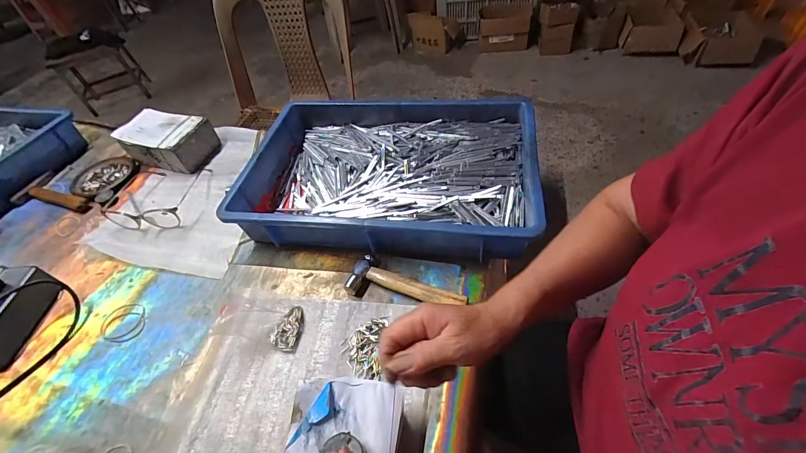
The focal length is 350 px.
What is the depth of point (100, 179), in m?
0.669
